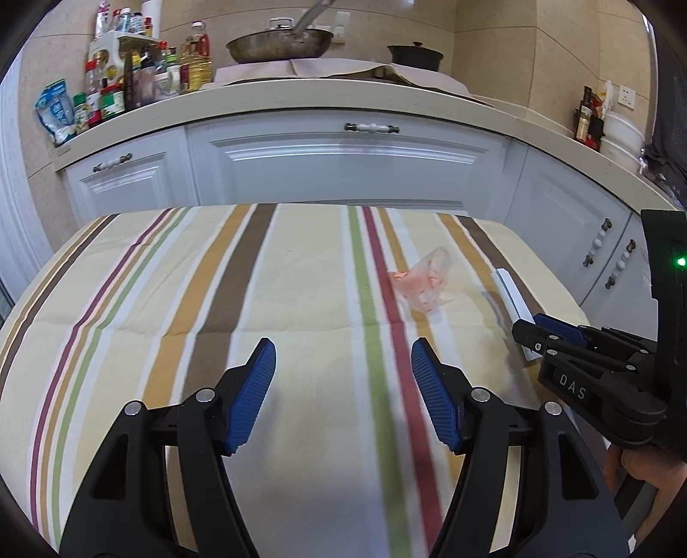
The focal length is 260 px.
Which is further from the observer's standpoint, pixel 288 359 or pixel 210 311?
pixel 210 311

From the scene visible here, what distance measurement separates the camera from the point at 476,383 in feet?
0.520

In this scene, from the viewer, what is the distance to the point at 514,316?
18.3 cm

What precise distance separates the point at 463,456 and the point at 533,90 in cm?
93.6

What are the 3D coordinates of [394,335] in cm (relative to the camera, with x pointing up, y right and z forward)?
(-4.2, 3.7, 19.2)

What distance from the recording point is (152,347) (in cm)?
16.1

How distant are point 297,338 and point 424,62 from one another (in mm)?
861

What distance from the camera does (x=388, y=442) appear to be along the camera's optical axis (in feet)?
0.426

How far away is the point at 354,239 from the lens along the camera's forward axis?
0.287 meters

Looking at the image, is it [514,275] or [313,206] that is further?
[313,206]

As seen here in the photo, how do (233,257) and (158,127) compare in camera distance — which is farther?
(158,127)

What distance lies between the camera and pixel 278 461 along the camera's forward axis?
0.117 meters

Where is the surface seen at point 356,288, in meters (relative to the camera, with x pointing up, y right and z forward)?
(-0.009, 0.010, 0.228)

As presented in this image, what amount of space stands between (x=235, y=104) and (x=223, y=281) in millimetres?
384

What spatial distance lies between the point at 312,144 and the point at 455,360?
48.8 cm

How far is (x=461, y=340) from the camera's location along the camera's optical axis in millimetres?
188

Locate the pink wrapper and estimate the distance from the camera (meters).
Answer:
(423, 283), 0.228 meters

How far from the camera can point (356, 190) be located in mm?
582
